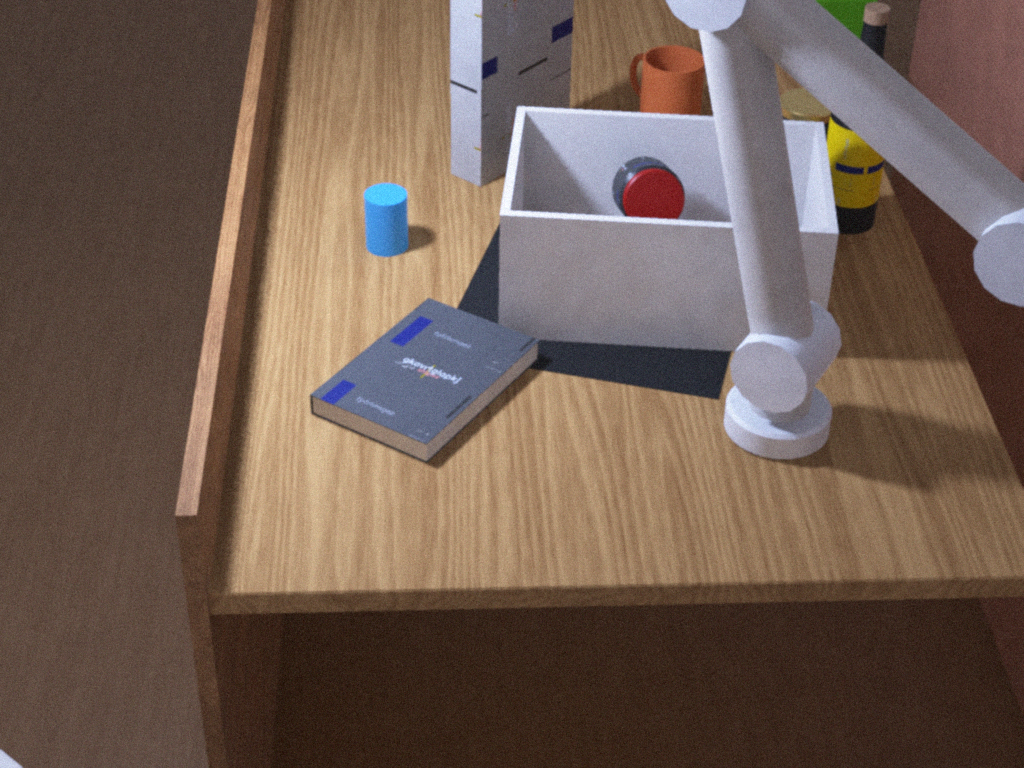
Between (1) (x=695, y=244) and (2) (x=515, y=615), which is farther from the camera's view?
(2) (x=515, y=615)

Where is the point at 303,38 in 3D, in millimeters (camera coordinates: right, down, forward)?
(-324, -536, 2697)

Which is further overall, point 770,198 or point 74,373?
point 74,373

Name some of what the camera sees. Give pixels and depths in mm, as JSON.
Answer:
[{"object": "mug", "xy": [669, 80], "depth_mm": 2411}, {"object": "jar", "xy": [648, 190], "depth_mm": 2074}]

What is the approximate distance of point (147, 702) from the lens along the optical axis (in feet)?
7.979

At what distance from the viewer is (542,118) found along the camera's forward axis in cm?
216.7

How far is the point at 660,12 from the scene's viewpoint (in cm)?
279.4

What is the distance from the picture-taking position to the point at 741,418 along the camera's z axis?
189.3cm

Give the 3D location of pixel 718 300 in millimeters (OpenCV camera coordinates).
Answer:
(239, -97, 2010)

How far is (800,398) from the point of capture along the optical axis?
1.834 meters

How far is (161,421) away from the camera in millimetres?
2938

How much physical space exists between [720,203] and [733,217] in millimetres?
441

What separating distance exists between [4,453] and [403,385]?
117.1 centimetres

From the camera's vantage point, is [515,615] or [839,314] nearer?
[839,314]

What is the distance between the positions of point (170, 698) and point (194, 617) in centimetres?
77.3

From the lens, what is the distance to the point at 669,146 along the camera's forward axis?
217.7 cm

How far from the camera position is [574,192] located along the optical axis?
222.7 centimetres

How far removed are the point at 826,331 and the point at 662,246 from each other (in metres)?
0.223
